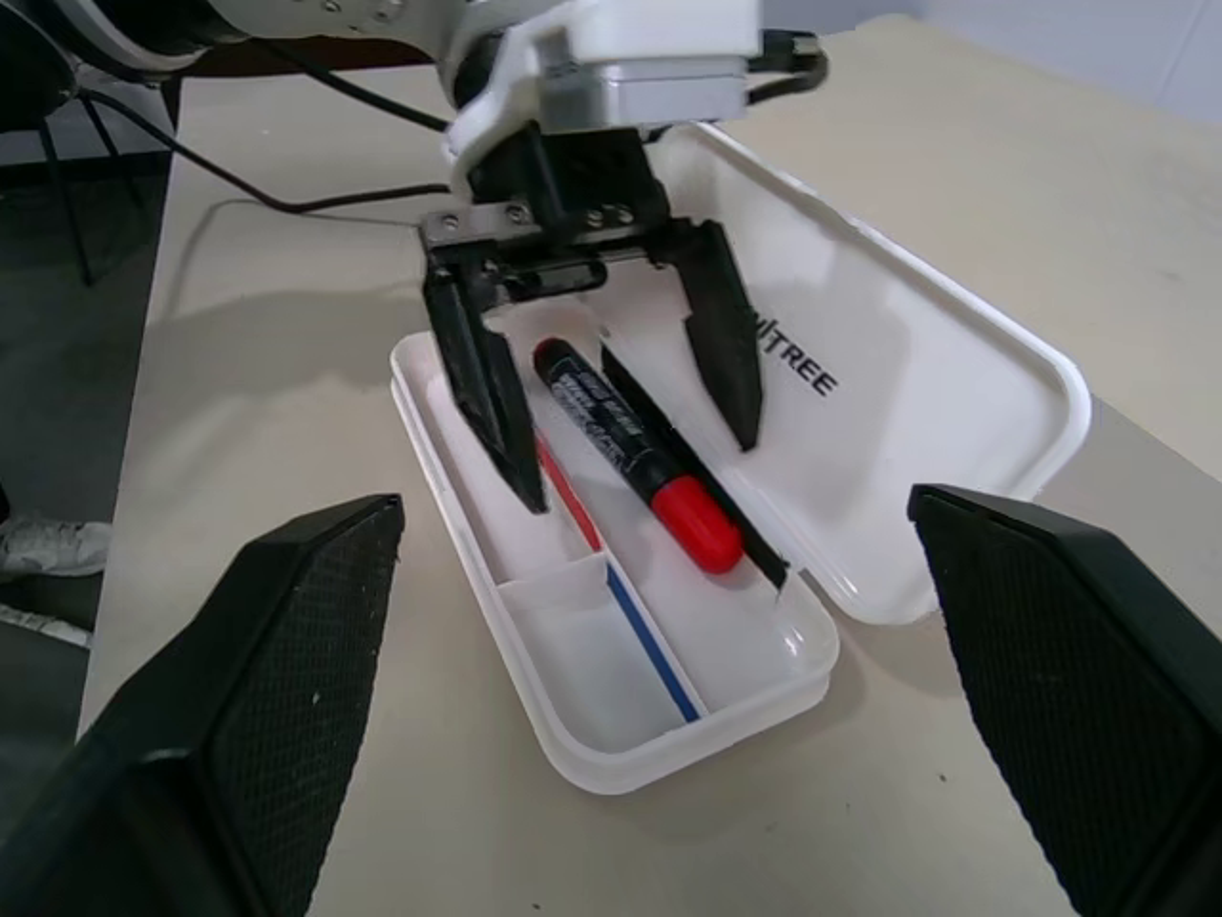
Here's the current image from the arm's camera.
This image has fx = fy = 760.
Operator: How wide is the red marker, so I know how far to open the claw? Reply in plain English.
Robot: Maybe 1.7 centimetres.
